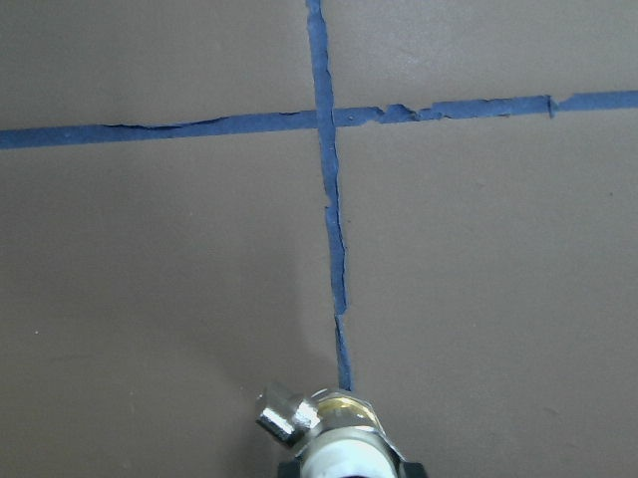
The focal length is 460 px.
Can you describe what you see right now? I see a plain grey-brown surface with strips of torn blue tape crossing on it, and shiny metal parts with a rounded whitish piece at the bottom edge.
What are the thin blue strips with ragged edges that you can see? They look like strips of blue tape stuck to the surface.
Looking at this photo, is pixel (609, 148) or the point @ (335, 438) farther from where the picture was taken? pixel (609, 148)
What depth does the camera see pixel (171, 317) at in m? 0.238
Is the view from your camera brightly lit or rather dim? The view is rather dim, with muted, greyish lighting.
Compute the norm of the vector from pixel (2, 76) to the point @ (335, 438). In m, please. 0.244
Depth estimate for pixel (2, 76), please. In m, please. 0.240
